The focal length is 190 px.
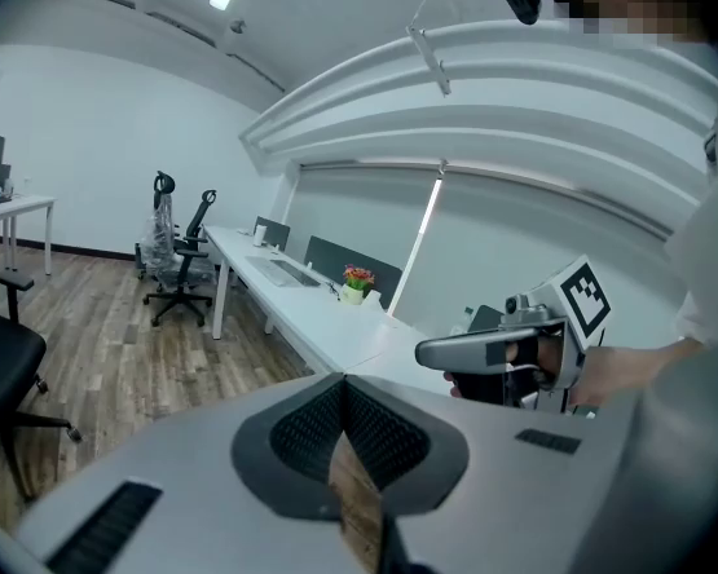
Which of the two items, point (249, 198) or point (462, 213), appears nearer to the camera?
point (462, 213)

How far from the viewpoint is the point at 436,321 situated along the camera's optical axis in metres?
1.181

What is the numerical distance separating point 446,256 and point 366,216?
2.394 feet

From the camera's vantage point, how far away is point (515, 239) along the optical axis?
0.923 m

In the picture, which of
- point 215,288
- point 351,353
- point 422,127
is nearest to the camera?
point 351,353

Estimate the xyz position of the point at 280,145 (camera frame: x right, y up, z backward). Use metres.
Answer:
(-1.022, 1.891, -2.119)

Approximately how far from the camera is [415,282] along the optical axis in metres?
1.279

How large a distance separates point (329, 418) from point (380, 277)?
994 millimetres

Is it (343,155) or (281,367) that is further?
(343,155)

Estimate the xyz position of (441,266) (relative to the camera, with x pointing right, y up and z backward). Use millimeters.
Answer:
(518, 123, -1181)

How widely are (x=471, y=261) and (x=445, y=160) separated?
708mm

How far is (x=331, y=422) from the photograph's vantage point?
3.67 inches

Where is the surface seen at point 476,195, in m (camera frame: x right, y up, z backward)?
(0.734, 0.554, -1.054)

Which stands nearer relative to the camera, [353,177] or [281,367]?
[281,367]

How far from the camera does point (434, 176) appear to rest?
121.8cm

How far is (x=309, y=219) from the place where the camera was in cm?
200.6

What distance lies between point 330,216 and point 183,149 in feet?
7.250

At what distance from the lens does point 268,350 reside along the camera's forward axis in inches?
59.32

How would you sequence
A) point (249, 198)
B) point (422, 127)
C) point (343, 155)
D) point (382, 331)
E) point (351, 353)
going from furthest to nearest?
point (249, 198), point (343, 155), point (422, 127), point (382, 331), point (351, 353)

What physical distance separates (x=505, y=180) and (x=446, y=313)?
888 millimetres

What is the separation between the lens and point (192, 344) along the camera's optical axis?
1.143 m

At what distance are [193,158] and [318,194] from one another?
72.29 inches

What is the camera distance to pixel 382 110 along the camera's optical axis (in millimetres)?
1108
